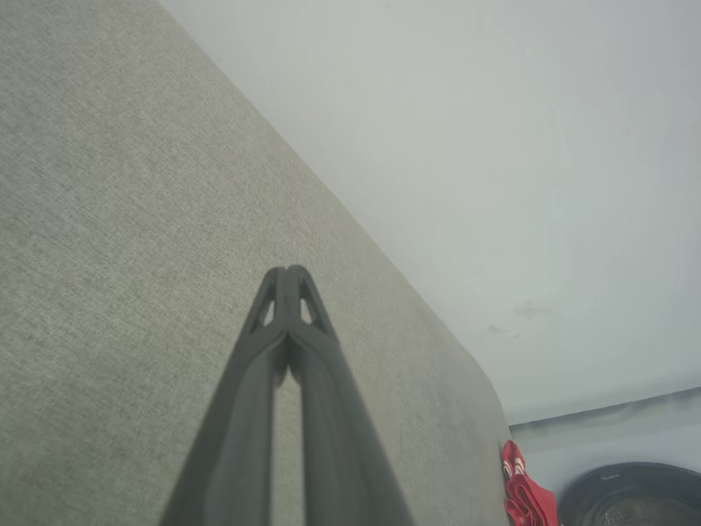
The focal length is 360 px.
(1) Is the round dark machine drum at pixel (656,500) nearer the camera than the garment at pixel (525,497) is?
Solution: Nope
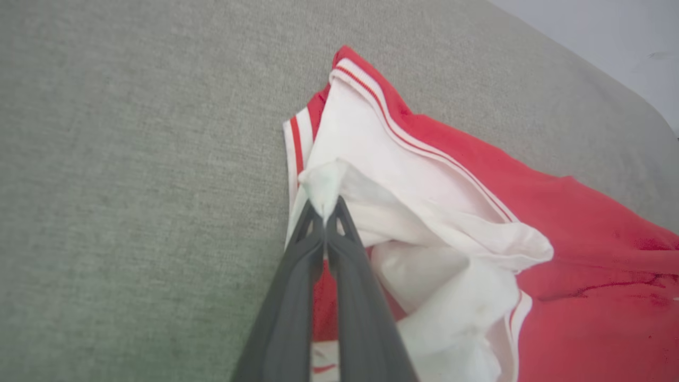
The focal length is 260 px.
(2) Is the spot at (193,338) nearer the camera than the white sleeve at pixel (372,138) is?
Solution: Yep
